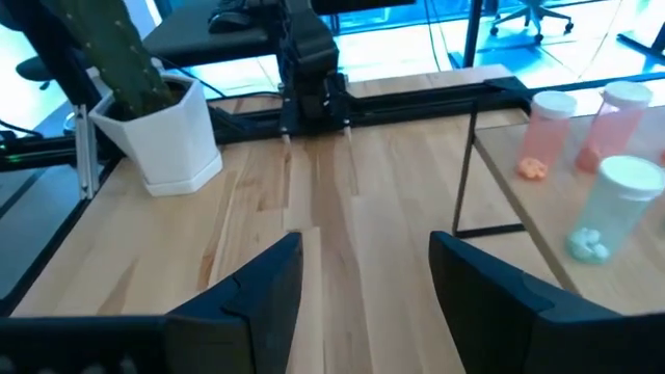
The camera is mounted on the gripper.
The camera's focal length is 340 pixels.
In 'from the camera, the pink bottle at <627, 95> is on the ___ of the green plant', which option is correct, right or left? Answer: right
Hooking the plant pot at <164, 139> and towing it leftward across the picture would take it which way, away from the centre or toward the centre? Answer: away from the centre
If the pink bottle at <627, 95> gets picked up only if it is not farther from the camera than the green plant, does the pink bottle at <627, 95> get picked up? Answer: yes
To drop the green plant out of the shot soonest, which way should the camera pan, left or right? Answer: right
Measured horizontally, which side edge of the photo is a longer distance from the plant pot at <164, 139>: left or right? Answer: right
